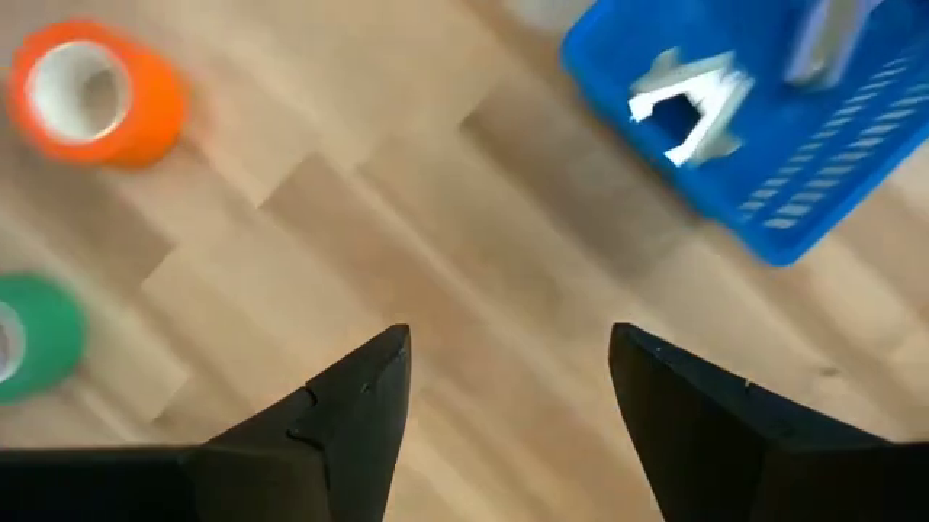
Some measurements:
the blue basket at <813, 173> L-R distance from jaws (cm): 12.7 right
jaw tips to the blue basket at <813, 173> forward along the gripper's axis (cm): 9.2
